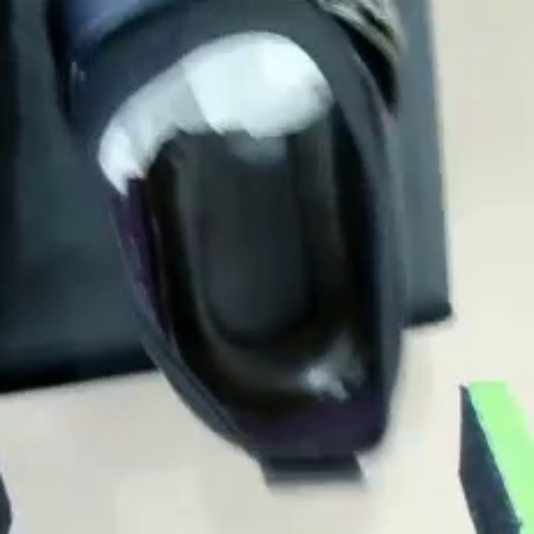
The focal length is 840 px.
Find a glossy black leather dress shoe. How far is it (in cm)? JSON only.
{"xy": [230, 45], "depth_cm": 15.7}
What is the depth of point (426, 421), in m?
0.35
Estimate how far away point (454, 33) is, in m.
0.33
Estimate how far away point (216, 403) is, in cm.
20.4
